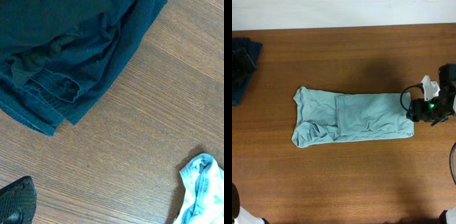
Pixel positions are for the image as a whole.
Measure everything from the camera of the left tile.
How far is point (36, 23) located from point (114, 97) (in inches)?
5.14

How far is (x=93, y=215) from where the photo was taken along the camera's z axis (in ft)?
0.961

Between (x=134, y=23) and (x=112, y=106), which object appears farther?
(x=112, y=106)

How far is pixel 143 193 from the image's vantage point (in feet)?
0.994

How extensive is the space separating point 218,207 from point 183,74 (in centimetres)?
21.5

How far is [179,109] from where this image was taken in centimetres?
31.8

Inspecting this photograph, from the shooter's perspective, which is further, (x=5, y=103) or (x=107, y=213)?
(x=107, y=213)

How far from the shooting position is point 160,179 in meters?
0.307

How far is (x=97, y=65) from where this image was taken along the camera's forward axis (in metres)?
0.267

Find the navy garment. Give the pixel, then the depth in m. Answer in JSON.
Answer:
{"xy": [42, 53], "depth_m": 0.263}

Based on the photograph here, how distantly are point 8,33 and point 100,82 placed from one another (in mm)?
112

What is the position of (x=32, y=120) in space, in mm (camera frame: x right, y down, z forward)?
(-91, 10, 260)

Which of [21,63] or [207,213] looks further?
[207,213]

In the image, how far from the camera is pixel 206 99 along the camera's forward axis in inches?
12.76

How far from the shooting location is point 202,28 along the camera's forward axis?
33.1cm

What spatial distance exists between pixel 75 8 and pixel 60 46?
0.048 m

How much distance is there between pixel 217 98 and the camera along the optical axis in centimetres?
32.7

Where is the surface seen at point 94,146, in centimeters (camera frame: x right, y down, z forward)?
(-2.4, 4.7, 29.9)
